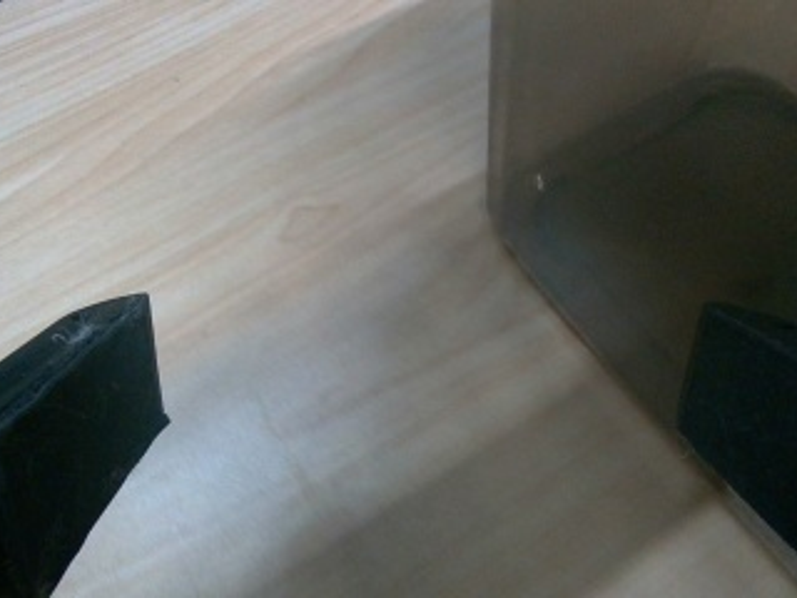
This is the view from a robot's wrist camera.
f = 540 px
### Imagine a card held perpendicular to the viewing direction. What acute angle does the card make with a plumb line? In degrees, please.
62°.

